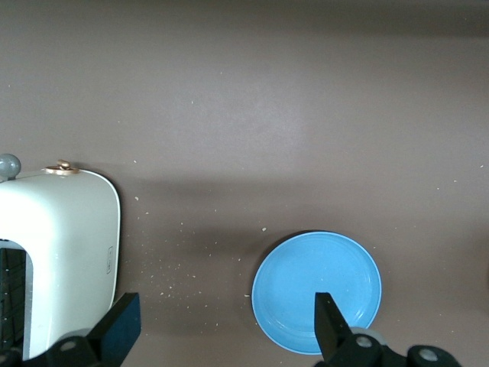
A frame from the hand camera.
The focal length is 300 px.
Prompt: To put the toaster dead centre, is aiming the camera a bit more to the right the correct fix?
Response: no

Prompt: If you had to point to where the toaster isn't, would you point left or right of centre?
Response: right

